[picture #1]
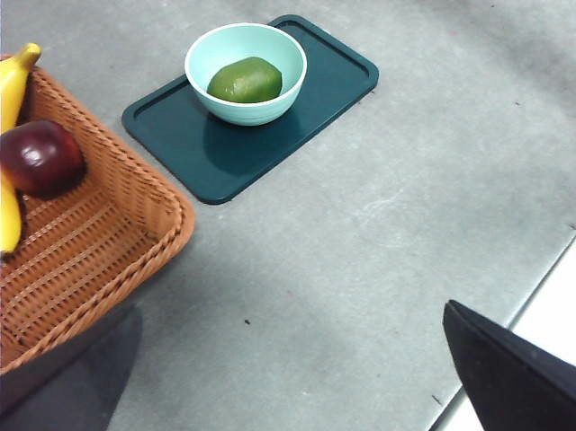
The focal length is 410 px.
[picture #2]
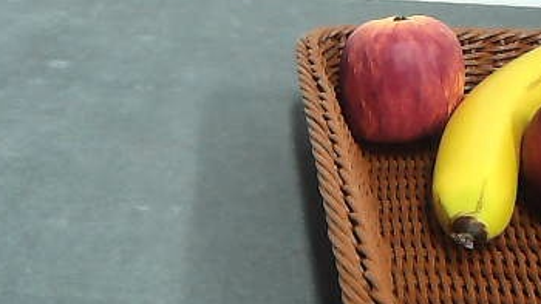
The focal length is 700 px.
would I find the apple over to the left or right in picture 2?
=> right
